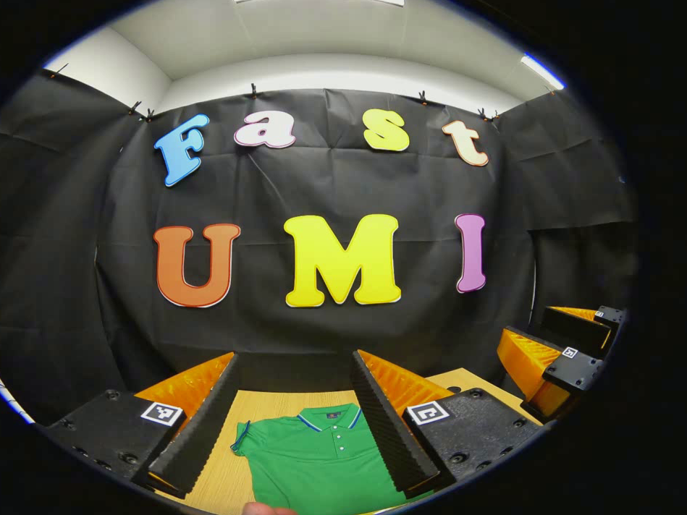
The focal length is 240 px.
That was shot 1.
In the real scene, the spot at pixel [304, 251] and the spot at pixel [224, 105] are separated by 75 centimetres, point to point.
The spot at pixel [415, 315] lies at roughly 68 centimetres from the camera.
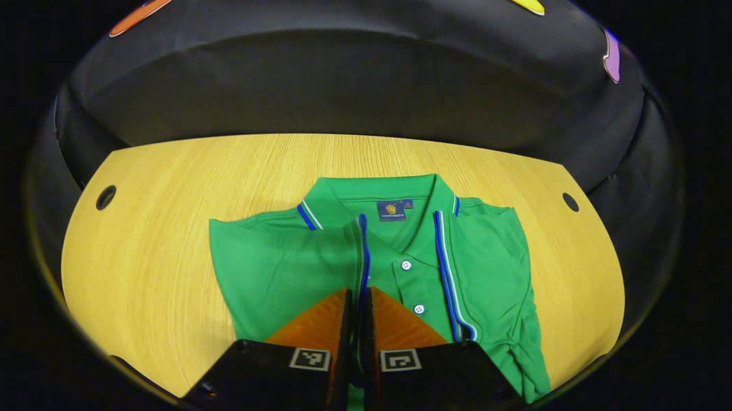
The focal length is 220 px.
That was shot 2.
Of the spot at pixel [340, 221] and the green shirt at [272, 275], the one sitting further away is the spot at pixel [340, 221].
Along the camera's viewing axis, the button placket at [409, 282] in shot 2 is 17 centimetres out.
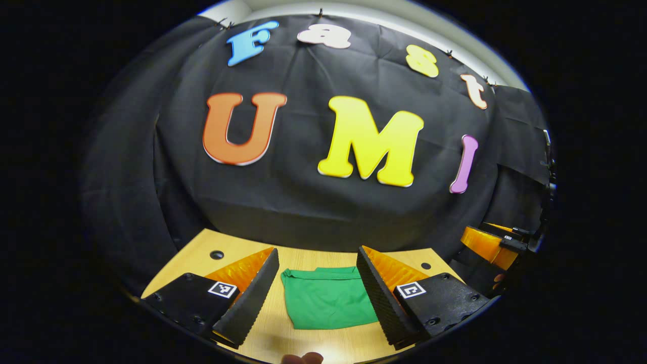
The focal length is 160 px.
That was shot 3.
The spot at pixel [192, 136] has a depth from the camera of 42 centimetres.
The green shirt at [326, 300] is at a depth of 33 centimetres.
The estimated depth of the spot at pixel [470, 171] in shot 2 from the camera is 28 centimetres.
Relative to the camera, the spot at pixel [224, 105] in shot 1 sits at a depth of 64 centimetres.
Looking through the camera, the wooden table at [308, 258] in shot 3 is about 52 centimetres away.
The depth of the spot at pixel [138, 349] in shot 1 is 48 centimetres.
